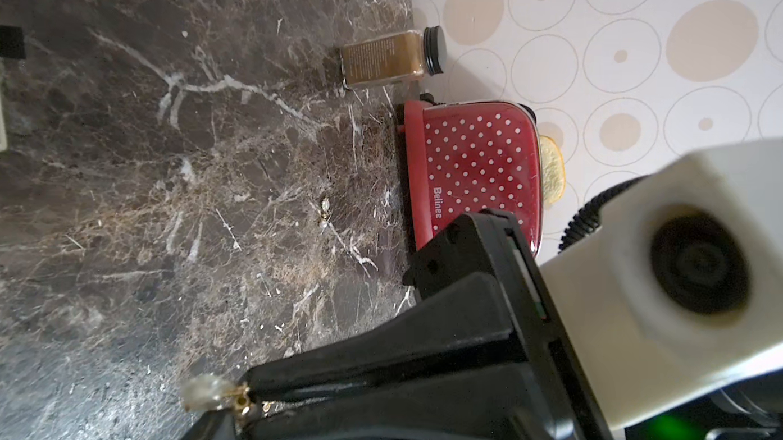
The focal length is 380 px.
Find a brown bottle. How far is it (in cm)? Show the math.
Pixel: (401, 57)
Endpoints: (342, 67), (445, 49)
Apparent size = √((445 − 342)² + (67 − 49)²) = 105 px
Actual size ≈ 10.9 cm
Depth = focal length × actual size ÷ apparent size = 380 × 10.9 ÷ 105 = 39.4 cm
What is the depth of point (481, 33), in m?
0.679
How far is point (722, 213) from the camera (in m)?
0.061
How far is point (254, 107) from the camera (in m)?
0.281
